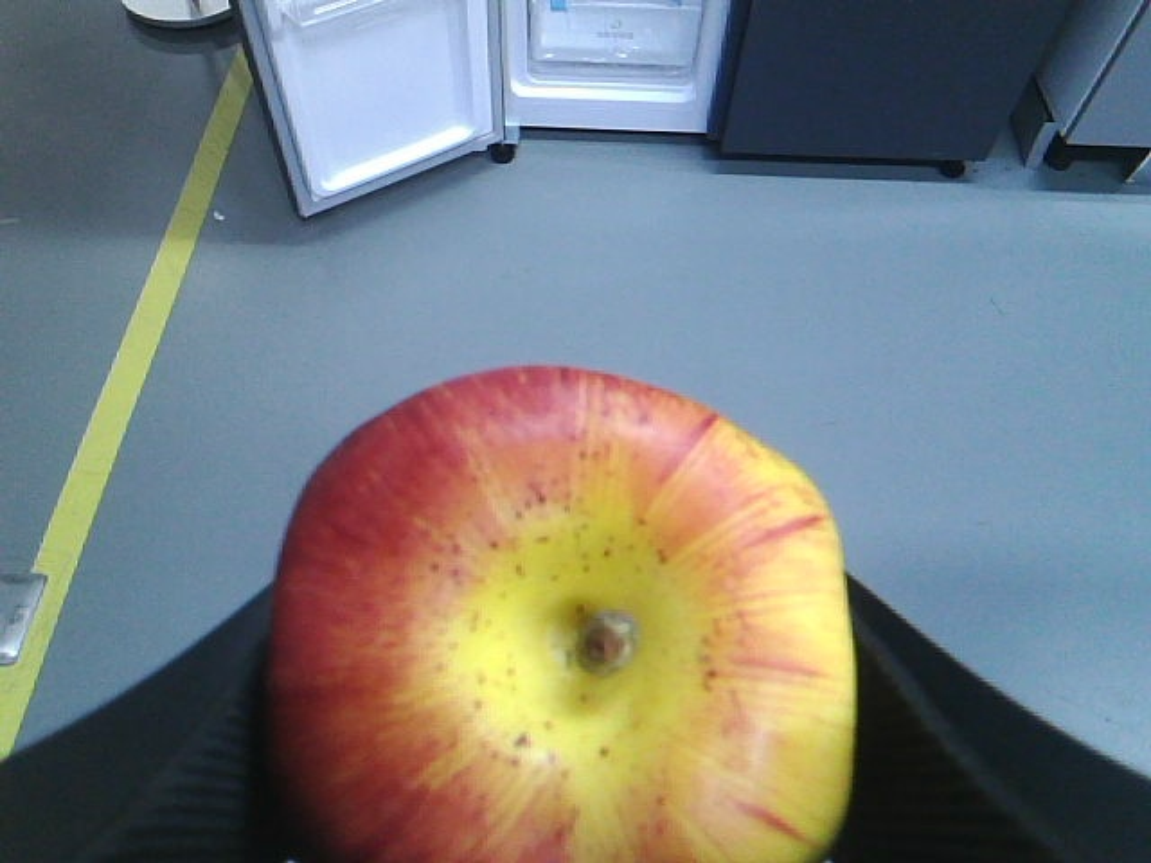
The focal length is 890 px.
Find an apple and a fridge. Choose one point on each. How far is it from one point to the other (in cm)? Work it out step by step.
Apple: pixel (562, 646), depth ~ 9.6 cm
Fridge: pixel (382, 90), depth ~ 135.2 cm
Gap in the image plane ~ 57.9 cm
Depth gap = 135.2 - 9.6 = 125.6 cm
Straight-line distance = sqrt(gap in the image plane**2 + depth gap**2) = sqrt(57.9**2 + 125.6**2) = 138.3 cm
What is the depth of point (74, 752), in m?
0.079
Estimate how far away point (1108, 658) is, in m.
1.117
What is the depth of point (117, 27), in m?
1.800
